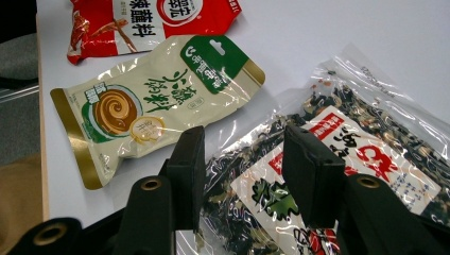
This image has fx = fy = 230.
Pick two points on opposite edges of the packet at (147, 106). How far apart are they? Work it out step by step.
Actual span ≈ 17.4 cm
Endpoints: (70, 141), (250, 60)
Span in the image = √((250 - 70)² + (141 - 60)²) = 197 px
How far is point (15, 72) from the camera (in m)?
1.21
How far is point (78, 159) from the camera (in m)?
0.19
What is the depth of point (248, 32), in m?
0.28
